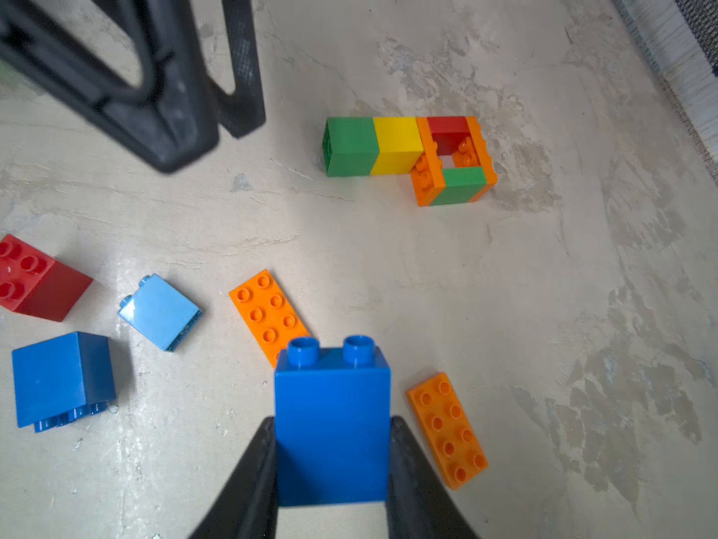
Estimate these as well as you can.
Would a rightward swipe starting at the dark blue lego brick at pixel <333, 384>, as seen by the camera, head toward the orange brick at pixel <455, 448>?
Yes
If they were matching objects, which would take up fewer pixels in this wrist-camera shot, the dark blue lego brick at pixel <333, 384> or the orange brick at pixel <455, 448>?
The orange brick
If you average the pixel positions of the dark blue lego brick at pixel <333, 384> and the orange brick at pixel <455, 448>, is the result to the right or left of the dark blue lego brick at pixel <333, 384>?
Right
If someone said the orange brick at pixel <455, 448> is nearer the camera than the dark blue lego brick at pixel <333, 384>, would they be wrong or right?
Wrong
